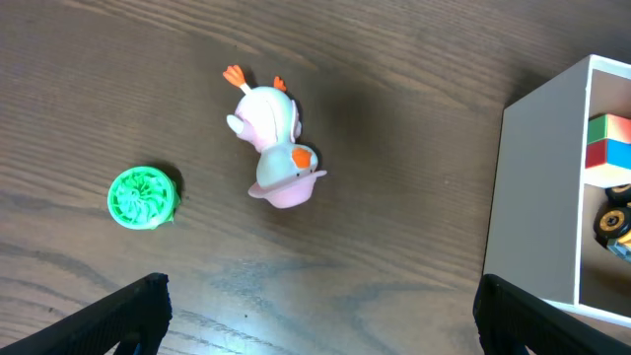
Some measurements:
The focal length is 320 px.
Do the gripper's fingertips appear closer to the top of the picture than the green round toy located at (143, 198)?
no
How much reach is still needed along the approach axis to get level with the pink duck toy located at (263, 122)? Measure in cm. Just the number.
18.2
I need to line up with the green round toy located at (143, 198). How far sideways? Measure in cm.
left: 14.0
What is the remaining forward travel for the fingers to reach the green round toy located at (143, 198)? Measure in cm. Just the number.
15.3
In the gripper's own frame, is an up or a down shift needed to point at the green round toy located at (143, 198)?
down
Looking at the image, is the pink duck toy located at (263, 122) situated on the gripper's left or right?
left
